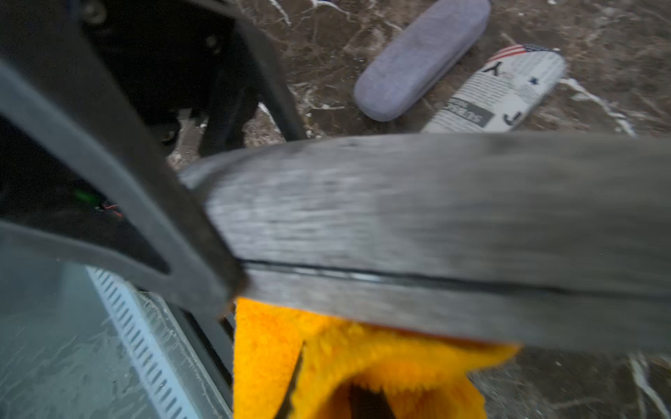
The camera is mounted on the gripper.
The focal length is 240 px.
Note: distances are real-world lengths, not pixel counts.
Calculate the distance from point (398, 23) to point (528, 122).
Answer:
18.6 cm.
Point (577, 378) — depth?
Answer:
18.6 cm.
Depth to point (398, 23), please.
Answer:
29.3 cm.
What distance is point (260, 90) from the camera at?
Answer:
10.5 cm.
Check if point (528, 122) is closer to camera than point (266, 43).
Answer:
No.
